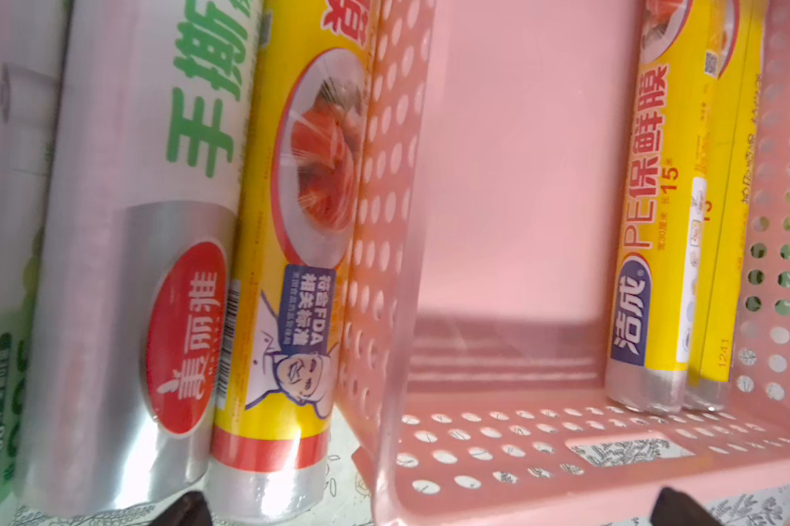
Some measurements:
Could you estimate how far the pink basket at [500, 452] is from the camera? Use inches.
6.4
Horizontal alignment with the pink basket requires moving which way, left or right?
right
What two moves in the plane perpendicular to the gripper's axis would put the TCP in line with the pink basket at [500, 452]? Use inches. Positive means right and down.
[0.8, 1.9]
